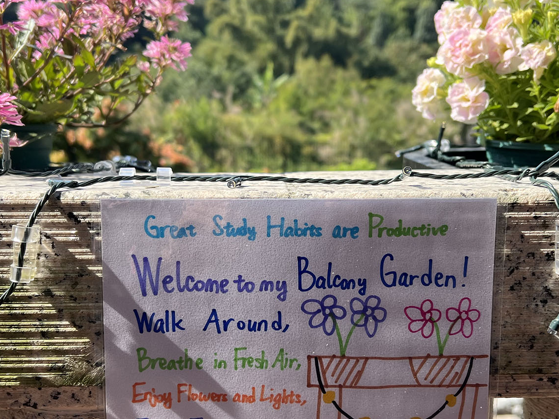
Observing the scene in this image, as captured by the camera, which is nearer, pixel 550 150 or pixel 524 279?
pixel 524 279

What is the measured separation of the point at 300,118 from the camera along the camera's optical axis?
18029 mm

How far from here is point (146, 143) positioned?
258 inches

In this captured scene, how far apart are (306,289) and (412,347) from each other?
13 centimetres

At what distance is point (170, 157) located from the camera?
8125 mm

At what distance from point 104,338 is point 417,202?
352mm

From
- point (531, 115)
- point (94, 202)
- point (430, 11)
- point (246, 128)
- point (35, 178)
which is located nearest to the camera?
point (94, 202)

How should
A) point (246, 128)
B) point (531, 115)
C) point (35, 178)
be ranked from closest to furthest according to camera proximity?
point (35, 178) < point (531, 115) < point (246, 128)

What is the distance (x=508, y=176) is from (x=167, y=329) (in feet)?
1.45

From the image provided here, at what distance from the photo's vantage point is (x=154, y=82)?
1.21 m

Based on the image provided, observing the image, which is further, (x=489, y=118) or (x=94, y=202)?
(x=489, y=118)

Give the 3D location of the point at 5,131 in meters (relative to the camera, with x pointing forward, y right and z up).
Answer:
(0.83, -0.33, 0.09)

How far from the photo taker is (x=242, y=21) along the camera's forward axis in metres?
22.8

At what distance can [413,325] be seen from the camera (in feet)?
2.39

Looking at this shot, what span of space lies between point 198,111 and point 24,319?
16.8 meters

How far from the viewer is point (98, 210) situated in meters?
0.69

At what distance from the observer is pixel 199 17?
79.3 ft

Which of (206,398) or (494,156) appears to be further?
(494,156)

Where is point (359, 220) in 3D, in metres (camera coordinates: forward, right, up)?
(0.70, 0.08, -0.01)

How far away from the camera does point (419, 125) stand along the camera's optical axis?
54.4 feet

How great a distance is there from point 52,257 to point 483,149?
2.87 feet

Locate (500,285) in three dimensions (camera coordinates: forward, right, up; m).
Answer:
(0.71, 0.23, -0.08)

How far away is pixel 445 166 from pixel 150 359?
55cm
